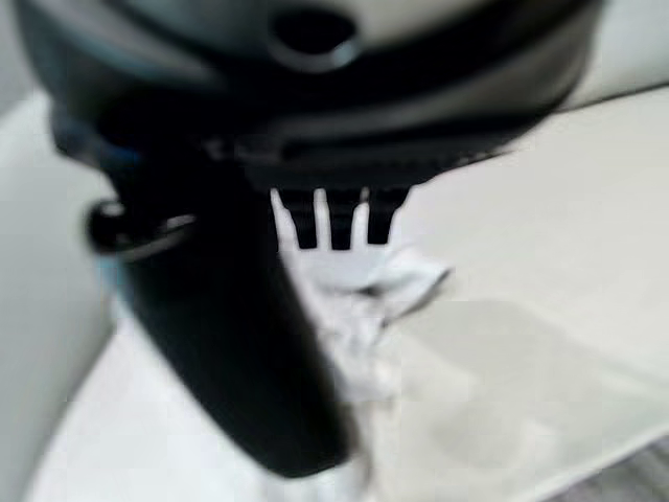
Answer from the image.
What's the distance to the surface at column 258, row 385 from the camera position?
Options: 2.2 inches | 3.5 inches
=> 3.5 inches
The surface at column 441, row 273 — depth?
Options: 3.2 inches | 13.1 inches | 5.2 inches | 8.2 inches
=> 13.1 inches
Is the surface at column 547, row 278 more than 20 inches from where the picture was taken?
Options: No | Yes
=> No
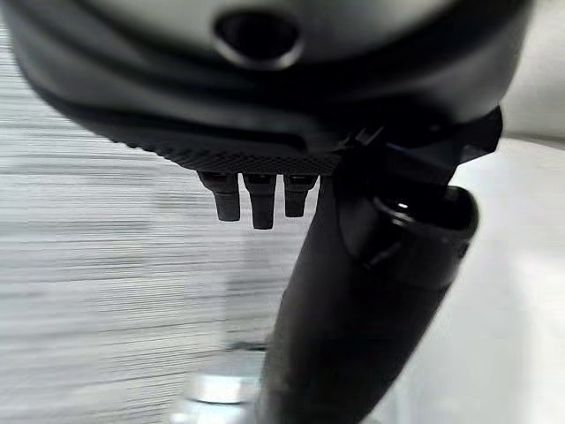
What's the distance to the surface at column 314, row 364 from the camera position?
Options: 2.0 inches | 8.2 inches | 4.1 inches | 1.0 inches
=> 4.1 inches
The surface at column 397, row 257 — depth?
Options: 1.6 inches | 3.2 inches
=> 3.2 inches
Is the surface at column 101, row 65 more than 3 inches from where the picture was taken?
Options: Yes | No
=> No
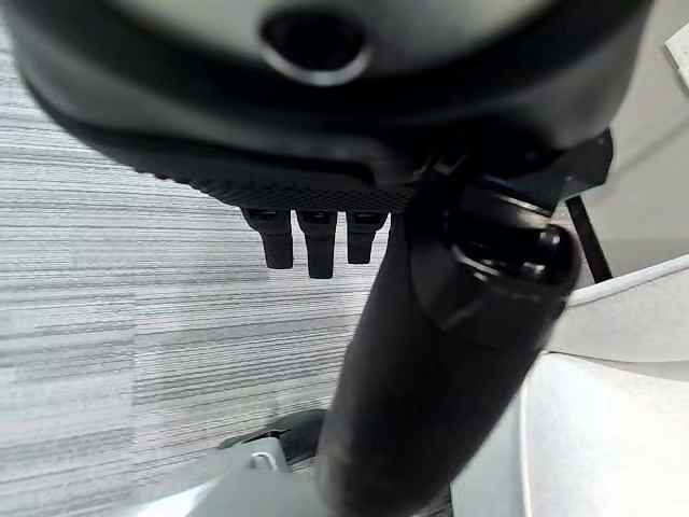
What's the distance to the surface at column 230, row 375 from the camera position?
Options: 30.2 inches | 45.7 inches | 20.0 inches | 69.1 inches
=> 20.0 inches
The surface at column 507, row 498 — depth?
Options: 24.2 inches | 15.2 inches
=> 15.2 inches
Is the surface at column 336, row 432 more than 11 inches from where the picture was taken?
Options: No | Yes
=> No
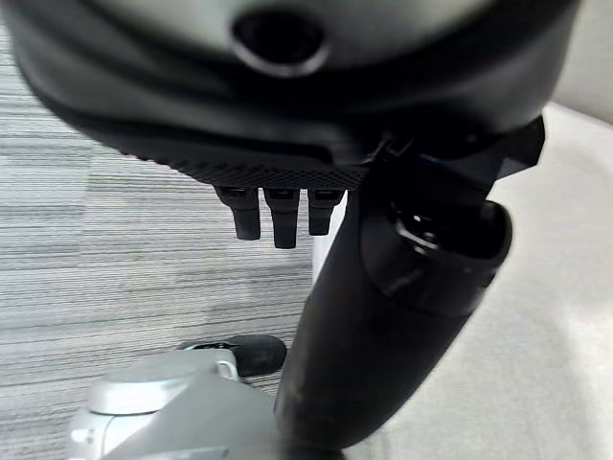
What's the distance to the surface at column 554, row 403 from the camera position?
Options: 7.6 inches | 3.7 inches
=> 7.6 inches
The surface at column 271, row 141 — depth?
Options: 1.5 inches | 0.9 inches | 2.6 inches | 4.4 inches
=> 2.6 inches
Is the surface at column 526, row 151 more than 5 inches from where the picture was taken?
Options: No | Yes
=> No
